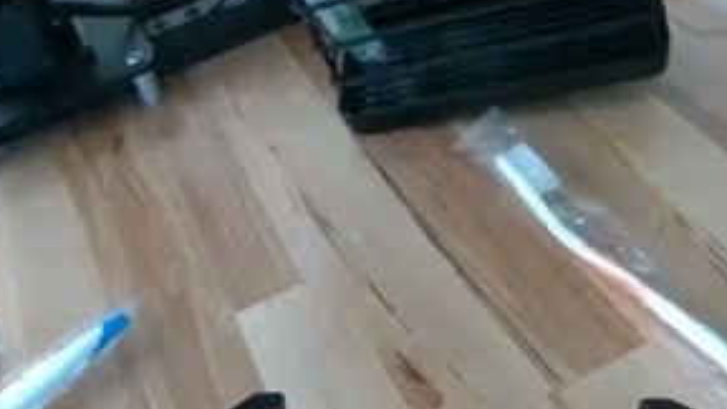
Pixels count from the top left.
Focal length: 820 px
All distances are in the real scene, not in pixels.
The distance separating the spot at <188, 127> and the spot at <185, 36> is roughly 0.066m.
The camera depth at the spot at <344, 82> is 0.411m.
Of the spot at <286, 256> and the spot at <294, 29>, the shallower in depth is the spot at <286, 256>.
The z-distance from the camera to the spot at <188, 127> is 0.455m.
